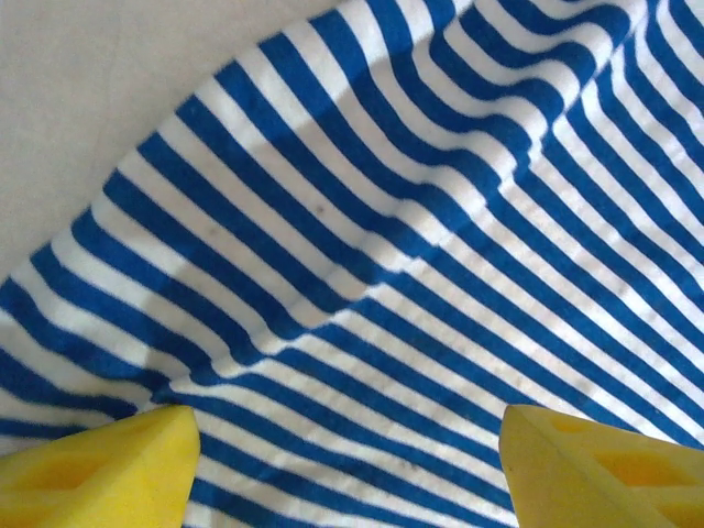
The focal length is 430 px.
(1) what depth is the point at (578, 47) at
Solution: 3.9 in
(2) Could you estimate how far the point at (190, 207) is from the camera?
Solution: 3.4 in
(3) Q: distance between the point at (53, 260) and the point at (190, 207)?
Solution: 1.1 in
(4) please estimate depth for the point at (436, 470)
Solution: 4.7 in
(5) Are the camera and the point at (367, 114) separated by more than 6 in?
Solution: no
